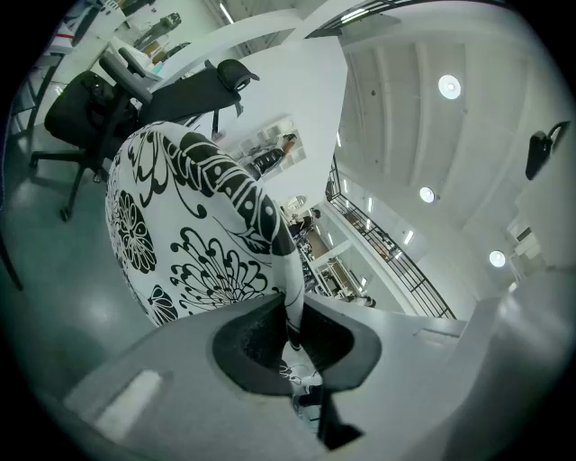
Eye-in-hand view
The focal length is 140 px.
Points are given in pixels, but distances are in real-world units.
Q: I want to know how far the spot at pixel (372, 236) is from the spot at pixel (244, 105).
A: Around 5.72 meters.
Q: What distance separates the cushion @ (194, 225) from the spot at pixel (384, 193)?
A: approx 7.22 meters
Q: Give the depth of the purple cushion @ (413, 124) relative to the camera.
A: There isn't a purple cushion in this view.
